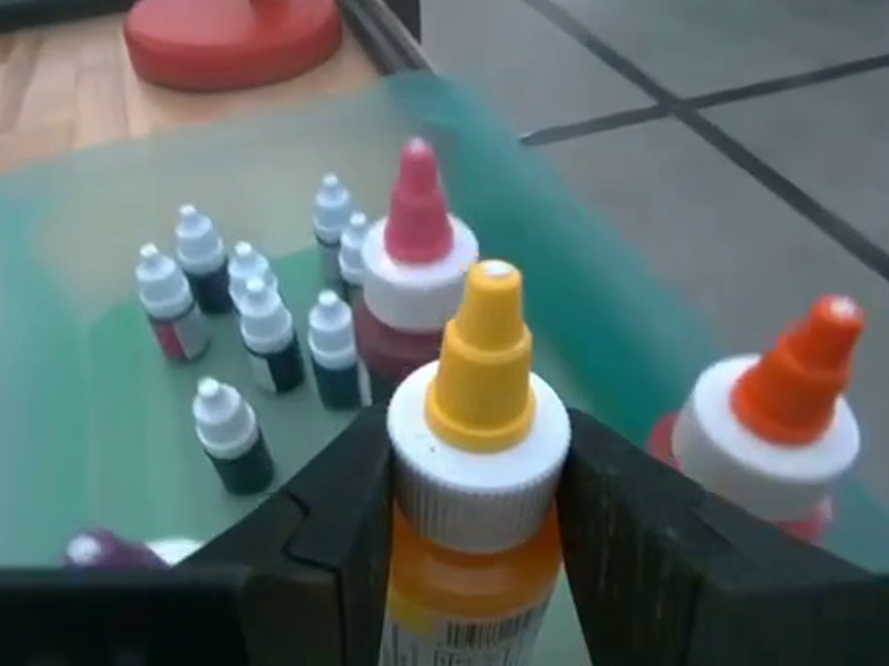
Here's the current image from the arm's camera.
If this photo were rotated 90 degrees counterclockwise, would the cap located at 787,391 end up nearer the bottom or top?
top

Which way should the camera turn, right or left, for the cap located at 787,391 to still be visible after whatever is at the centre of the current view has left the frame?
right

